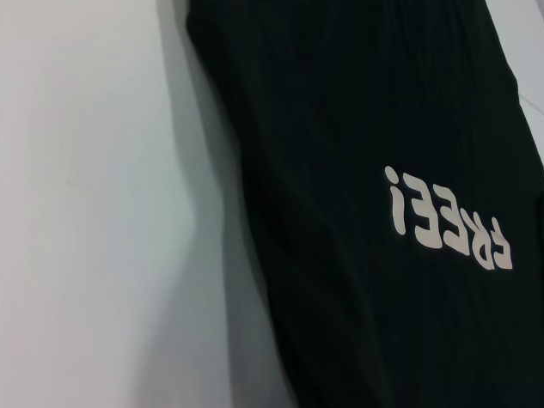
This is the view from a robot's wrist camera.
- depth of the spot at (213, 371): 7.8 inches
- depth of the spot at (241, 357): 8.2 inches
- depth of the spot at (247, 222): 9.5 inches
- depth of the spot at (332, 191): 11.2 inches
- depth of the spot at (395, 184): 13.6 inches
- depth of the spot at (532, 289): 17.5 inches
